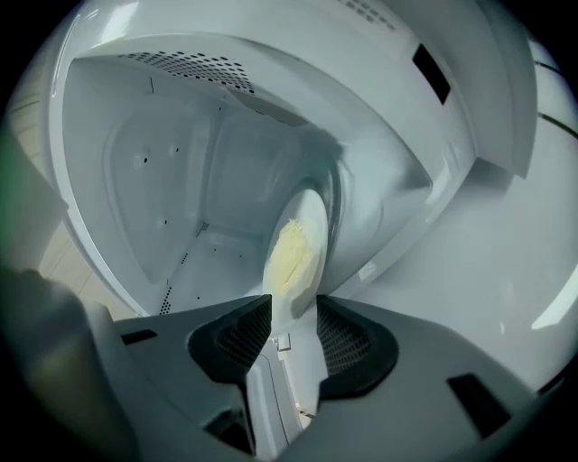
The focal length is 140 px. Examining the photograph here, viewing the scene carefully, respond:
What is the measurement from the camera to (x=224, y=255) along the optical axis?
31.3 cm

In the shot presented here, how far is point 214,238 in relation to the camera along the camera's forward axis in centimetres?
32.4

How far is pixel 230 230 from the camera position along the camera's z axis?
0.354 metres

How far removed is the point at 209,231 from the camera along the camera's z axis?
32.6 cm

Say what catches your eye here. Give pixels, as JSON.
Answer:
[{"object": "plate", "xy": [298, 235]}]

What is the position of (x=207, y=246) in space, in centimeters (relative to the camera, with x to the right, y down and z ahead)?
(-20.4, 4.0, 30.0)

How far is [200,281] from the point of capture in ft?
0.773

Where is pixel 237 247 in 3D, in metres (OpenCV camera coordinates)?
(-0.143, 0.046, 0.343)

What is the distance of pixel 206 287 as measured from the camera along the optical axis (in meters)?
0.233

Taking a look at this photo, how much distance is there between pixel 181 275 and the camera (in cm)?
21.4

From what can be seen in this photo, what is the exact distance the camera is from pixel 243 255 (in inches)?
13.34
